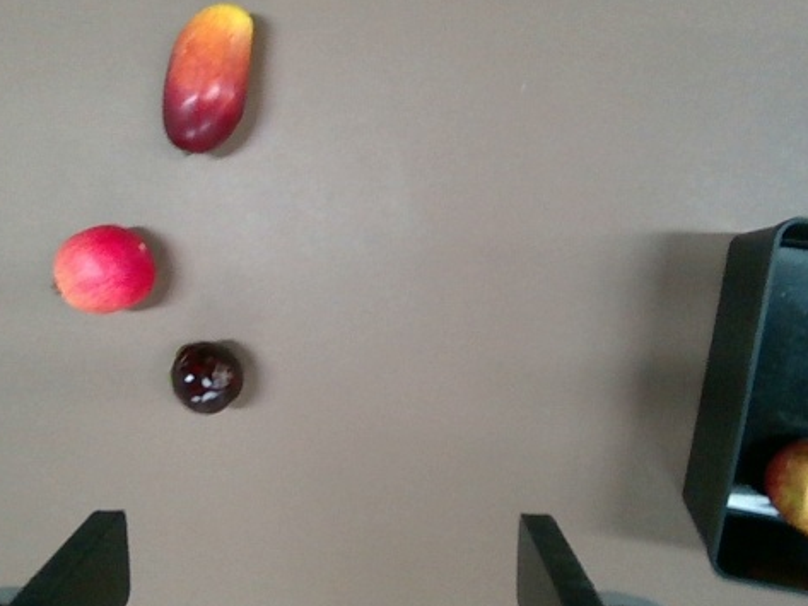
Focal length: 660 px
Does the small round red apple seen at [106, 272] fit in 6 centimeters of space side to side? (Y/N) N.
How much distance separates the camera from the small round red apple seen at [106, 272]? Answer in a sentence. In this image, the depth of the small round red apple seen at [106, 272] is roughly 53.6 centimeters.
